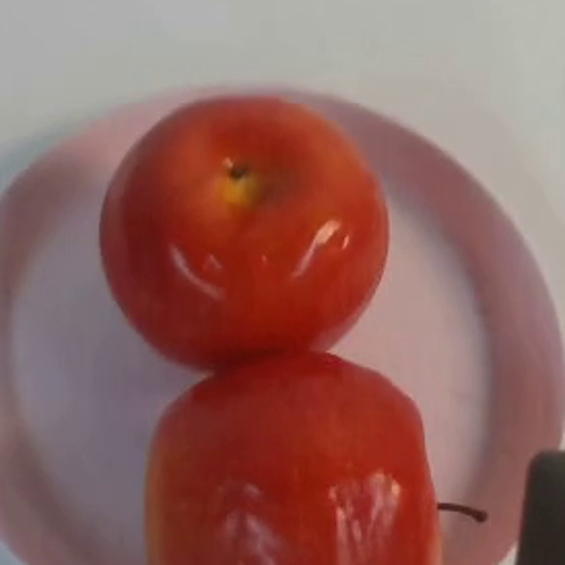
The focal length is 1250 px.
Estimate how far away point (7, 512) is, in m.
0.357
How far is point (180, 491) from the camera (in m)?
0.298
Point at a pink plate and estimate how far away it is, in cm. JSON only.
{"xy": [52, 392], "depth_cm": 38.0}
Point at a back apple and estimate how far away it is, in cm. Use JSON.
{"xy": [246, 221], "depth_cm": 32.1}
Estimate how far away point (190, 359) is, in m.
0.342
